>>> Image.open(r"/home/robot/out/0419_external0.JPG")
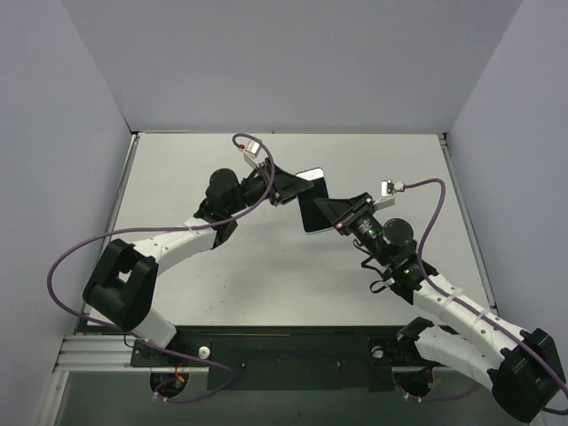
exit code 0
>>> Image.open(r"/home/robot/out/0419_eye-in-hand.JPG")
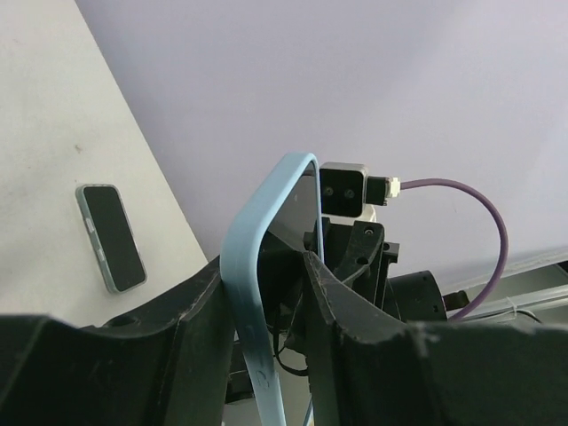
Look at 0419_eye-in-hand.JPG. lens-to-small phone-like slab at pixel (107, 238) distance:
462mm
